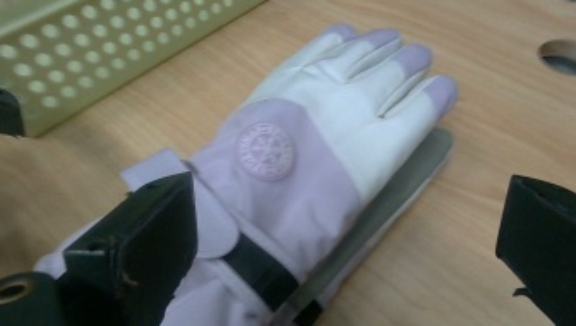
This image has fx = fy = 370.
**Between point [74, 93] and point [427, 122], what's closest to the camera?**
point [427, 122]

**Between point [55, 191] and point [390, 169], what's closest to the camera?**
point [390, 169]

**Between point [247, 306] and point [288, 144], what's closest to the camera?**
point [247, 306]

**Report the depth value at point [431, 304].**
197mm

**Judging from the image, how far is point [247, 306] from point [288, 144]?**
76mm

